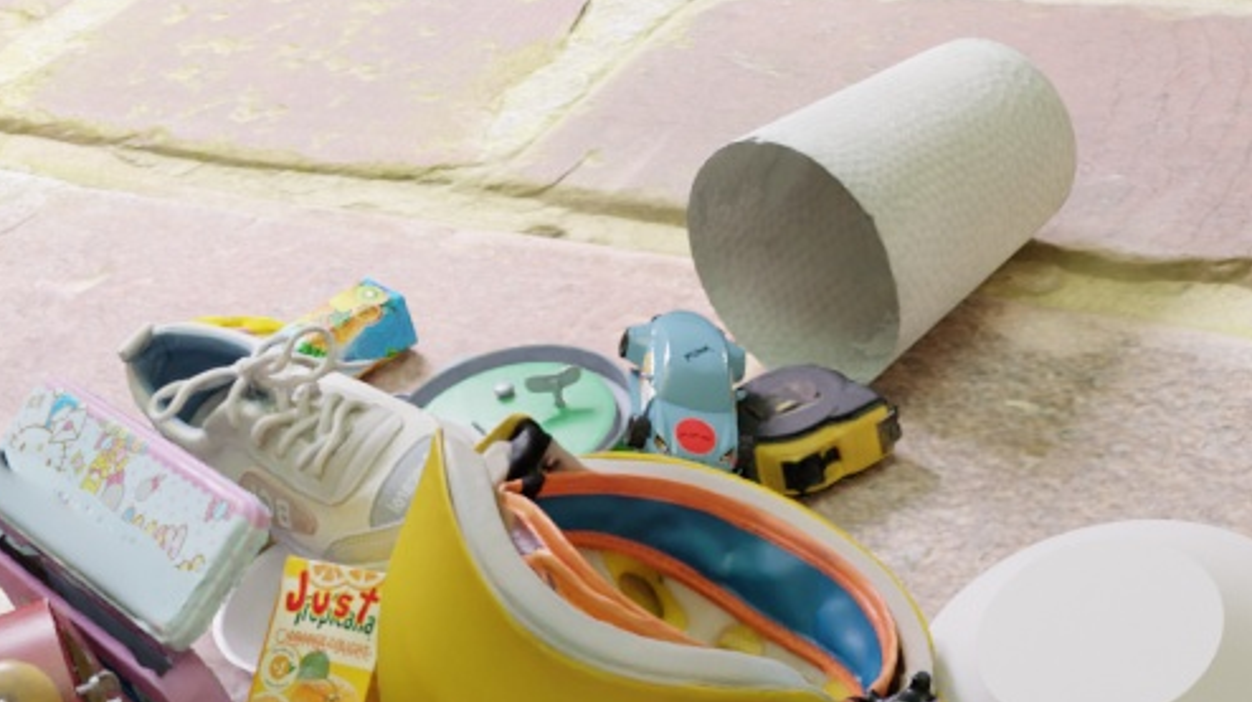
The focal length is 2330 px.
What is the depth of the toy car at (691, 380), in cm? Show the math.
Edge pixels: (689, 309), (690, 461)
Physical size ≈ 6.9 cm
Size in the image = √((690 - 689)² + (461 - 309)²) = 152 px
Distance from the camera = focal length × physical size / size in the image = 2330 × 6.9 / 152 = 105.8 cm
